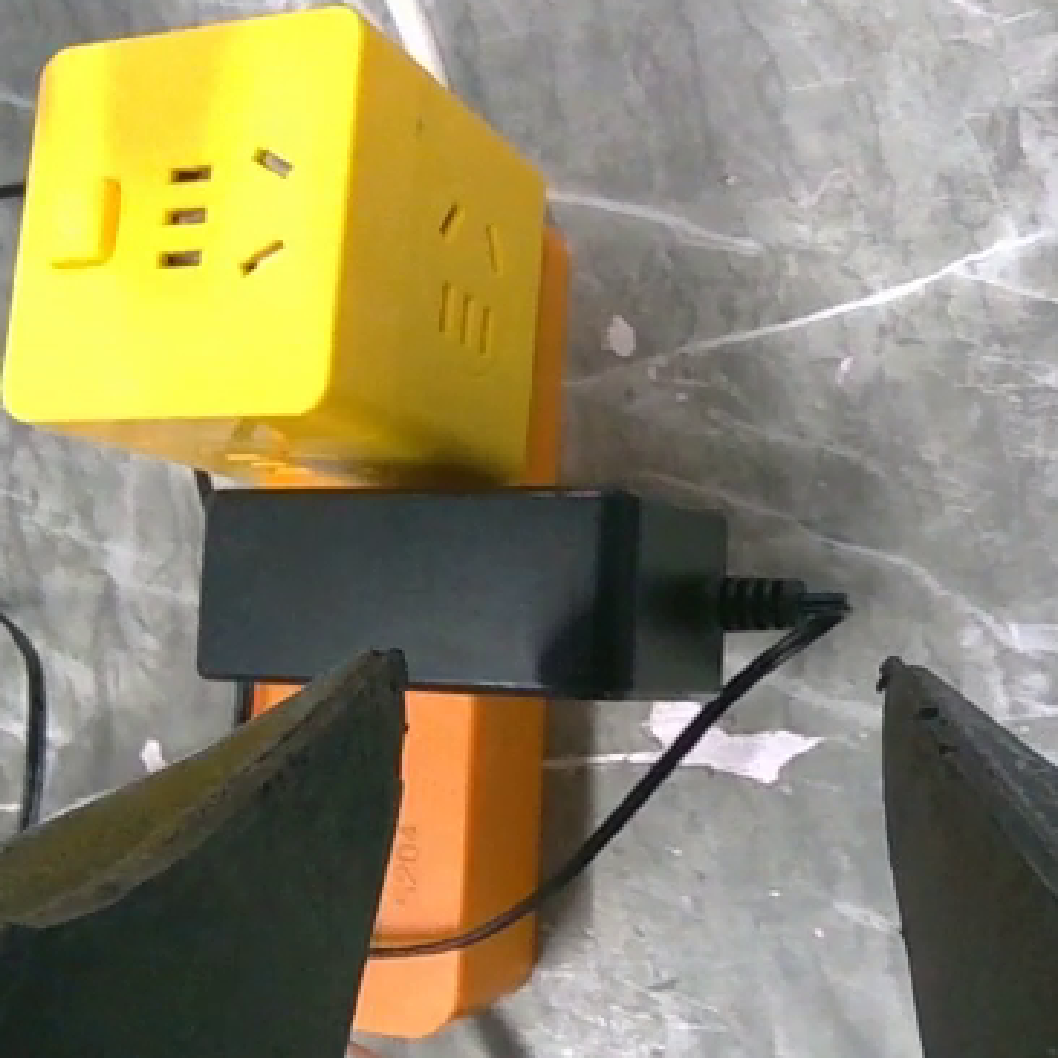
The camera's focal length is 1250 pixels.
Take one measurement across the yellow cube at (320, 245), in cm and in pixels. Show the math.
Actual span ≈ 7.9 cm
Opposite edges: (25, 221), (538, 264)
Apparent span = √((538 - 25)² + (264 - 221)²) = 515 px
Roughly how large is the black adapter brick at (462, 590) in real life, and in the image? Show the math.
Actual span ≈ 7.9 cm
Opposite edges: (202, 583), (717, 597)
Apparent span = √((717 - 202)² + (597 - 583)²) = 515 px
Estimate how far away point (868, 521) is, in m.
0.235
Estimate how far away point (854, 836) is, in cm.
23.1
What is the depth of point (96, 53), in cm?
18.7
